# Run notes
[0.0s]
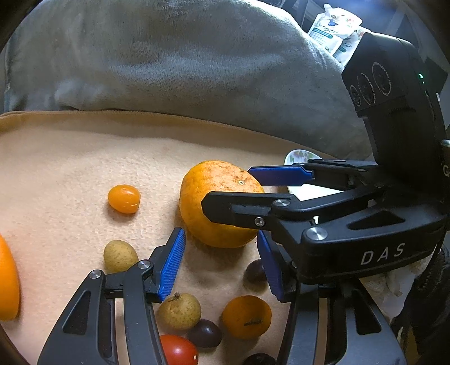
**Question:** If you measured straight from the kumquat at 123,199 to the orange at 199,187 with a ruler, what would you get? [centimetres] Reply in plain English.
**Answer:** Straight-line distance, the kumquat at 123,199 to the orange at 199,187: 6.0 cm.

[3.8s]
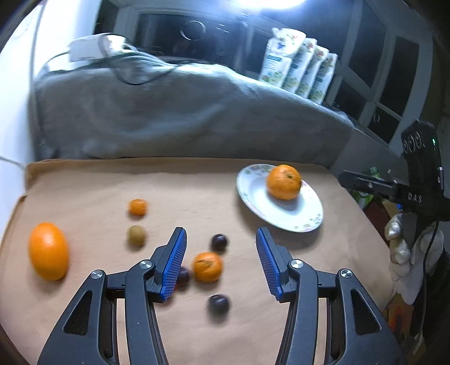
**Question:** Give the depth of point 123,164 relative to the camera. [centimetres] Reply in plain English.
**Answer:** Seen from the camera, point 123,164 lies at a depth of 29.2 cm.

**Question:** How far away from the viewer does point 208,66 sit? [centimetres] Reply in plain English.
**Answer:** Along the camera's viewing axis, point 208,66 is 25.7 cm out.

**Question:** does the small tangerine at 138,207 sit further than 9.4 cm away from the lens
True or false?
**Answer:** True.

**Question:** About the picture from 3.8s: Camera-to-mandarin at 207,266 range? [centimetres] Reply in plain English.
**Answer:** Seen from the camera, the mandarin at 207,266 lies at a depth of 16.9 cm.

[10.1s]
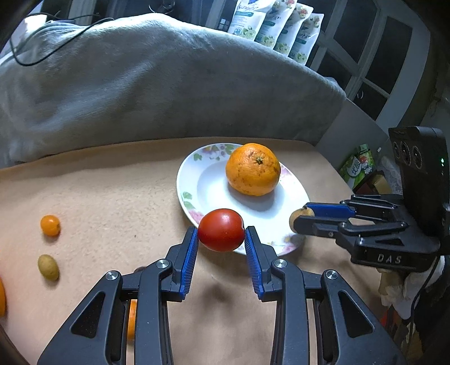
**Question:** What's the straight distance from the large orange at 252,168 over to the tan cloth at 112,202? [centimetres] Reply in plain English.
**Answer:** The distance separating the large orange at 252,168 and the tan cloth at 112,202 is roughly 17.0 cm.

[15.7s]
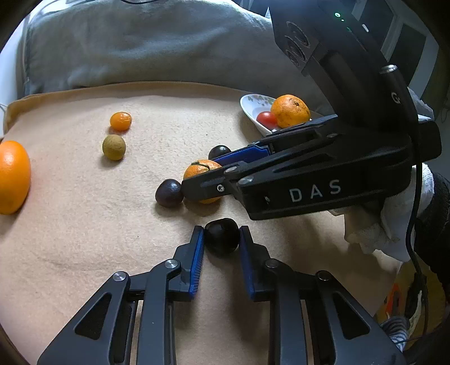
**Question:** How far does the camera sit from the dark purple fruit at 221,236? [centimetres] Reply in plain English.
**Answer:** The camera sees the dark purple fruit at 221,236 at a depth of 10.8 cm.

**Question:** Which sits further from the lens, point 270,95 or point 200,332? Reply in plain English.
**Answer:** When point 200,332 and point 270,95 are compared by camera distance, the farther is point 270,95.

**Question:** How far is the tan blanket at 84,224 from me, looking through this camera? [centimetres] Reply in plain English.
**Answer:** The camera sees the tan blanket at 84,224 at a depth of 10.2 cm.

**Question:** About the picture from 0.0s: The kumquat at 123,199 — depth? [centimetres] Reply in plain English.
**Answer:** Relative to the camera, the kumquat at 123,199 sits at a depth of 11.4 cm.

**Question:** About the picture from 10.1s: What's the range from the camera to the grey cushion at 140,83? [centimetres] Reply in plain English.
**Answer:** Looking through the camera, the grey cushion at 140,83 is about 15.9 cm away.

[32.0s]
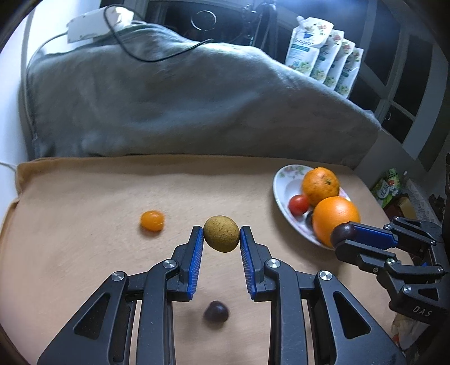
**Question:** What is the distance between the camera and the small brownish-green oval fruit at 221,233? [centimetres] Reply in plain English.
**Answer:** The range from the camera to the small brownish-green oval fruit at 221,233 is 11.0 cm.

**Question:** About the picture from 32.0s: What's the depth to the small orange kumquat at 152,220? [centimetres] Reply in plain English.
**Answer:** The camera depth at the small orange kumquat at 152,220 is 17.8 cm.

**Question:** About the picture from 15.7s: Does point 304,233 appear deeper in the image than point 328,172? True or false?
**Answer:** True.

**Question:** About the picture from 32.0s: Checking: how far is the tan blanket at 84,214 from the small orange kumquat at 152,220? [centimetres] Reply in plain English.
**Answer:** From the tan blanket at 84,214 to the small orange kumquat at 152,220 it is 10.0 cm.

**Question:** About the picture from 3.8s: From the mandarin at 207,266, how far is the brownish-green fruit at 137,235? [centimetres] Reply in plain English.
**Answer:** In the real scene, the mandarin at 207,266 and the brownish-green fruit at 137,235 are separated by 9.4 cm, point to point.

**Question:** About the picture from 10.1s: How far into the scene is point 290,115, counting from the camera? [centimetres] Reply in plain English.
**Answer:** Point 290,115 has a depth from the camera of 31.3 cm.

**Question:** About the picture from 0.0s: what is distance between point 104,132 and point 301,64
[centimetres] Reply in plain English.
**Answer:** Between point 104,132 and point 301,64, the distance is 25.0 cm.

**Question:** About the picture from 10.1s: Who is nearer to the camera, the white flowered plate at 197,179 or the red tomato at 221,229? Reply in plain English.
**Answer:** Out of the white flowered plate at 197,179 and the red tomato at 221,229, closest to the camera is the red tomato.

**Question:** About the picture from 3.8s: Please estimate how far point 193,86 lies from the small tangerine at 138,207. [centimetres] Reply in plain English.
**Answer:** distance from point 193,86 to the small tangerine at 138,207 is roughly 21.2 cm

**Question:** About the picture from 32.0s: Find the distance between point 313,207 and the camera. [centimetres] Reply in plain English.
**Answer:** The range from the camera to point 313,207 is 26.4 cm.

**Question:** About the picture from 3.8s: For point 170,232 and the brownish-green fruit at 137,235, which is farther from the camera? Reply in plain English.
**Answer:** Checking point 170,232 against the brownish-green fruit at 137,235, the farther from the camera turns out to be point 170,232.

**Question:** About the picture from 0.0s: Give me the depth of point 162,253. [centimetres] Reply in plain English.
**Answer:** The camera depth at point 162,253 is 8.3 cm.

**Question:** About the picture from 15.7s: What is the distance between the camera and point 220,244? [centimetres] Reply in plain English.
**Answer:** Point 220,244 has a depth from the camera of 10.8 cm.

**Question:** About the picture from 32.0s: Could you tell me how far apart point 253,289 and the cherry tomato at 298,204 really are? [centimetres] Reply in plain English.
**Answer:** From point 253,289 to the cherry tomato at 298,204 it is 19.8 cm.

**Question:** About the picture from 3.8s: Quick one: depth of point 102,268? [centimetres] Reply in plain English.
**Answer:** The camera depth at point 102,268 is 15.5 cm.

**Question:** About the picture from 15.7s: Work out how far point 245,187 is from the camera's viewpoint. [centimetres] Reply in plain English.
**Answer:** The z-distance from the camera to point 245,187 is 6.6 cm.

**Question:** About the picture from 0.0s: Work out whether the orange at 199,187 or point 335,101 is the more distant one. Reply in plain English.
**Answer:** Between the orange at 199,187 and point 335,101, the more distant from the lens is point 335,101.

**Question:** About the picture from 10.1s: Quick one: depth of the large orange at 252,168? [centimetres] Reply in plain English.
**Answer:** Seen from the camera, the large orange at 252,168 lies at a depth of 19.9 cm.

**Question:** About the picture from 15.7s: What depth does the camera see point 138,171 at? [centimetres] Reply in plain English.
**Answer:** From the lens, point 138,171 is about 14.8 cm away.

